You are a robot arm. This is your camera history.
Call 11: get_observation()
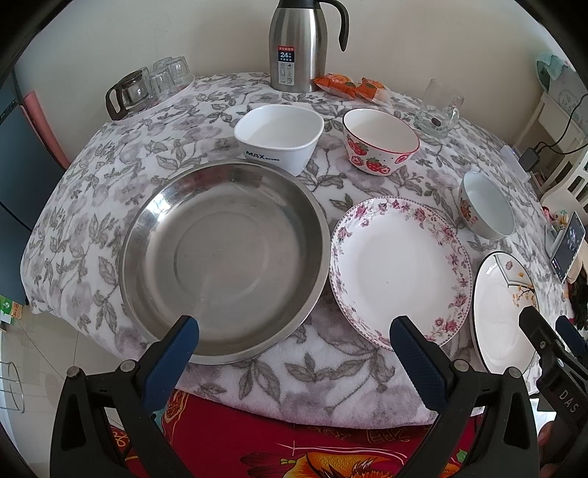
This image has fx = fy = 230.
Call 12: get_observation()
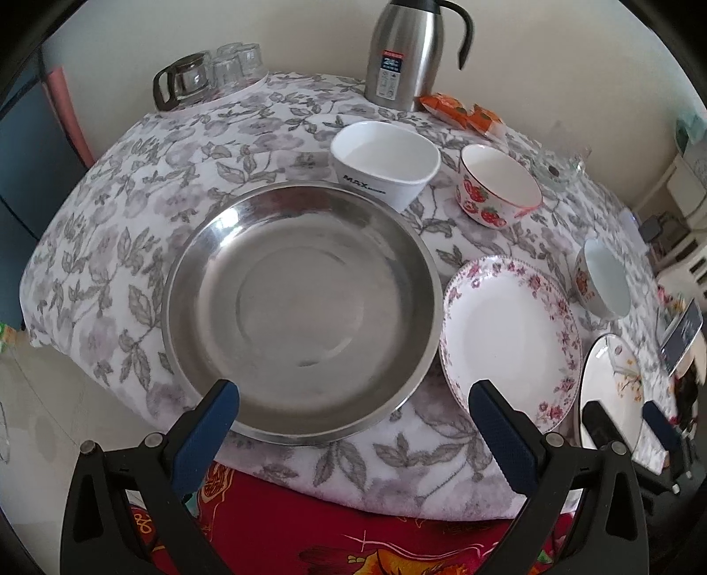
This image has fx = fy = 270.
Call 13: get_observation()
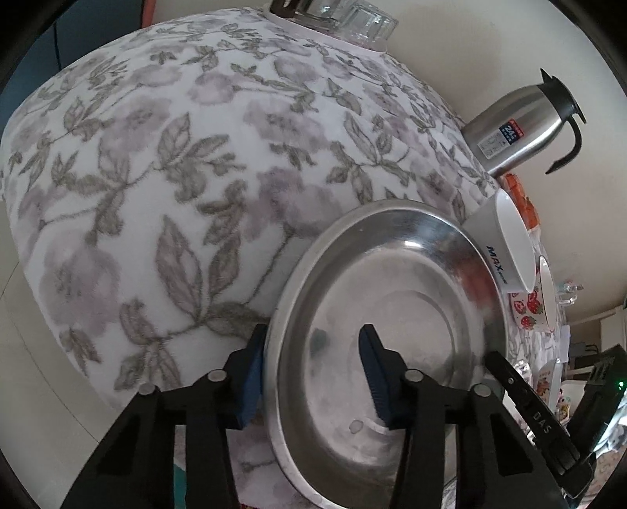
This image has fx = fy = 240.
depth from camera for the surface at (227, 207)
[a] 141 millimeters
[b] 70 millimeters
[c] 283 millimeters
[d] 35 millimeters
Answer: [a] 141 millimeters
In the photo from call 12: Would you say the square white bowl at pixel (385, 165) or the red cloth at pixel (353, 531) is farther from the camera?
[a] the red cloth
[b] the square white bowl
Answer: [b] the square white bowl
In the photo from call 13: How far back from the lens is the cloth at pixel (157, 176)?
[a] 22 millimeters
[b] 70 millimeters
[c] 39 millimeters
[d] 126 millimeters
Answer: [d] 126 millimeters
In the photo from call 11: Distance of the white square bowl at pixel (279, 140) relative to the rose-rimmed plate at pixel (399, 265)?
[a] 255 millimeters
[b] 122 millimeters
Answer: [a] 255 millimeters
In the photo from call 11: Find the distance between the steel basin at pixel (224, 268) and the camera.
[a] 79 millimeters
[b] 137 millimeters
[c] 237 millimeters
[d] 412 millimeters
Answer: [c] 237 millimeters
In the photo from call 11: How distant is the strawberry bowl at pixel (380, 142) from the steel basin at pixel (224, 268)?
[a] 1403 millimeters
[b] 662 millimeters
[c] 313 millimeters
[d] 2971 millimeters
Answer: [c] 313 millimeters
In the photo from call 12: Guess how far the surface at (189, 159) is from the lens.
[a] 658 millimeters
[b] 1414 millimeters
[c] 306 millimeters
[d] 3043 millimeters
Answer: [c] 306 millimeters
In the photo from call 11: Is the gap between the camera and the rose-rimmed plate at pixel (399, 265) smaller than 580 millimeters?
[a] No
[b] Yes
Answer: [b] Yes
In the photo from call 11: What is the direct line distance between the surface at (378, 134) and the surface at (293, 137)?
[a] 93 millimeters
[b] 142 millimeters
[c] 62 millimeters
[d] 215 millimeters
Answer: [b] 142 millimeters
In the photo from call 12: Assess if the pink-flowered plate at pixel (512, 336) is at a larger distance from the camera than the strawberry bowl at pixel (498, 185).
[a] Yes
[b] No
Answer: [b] No
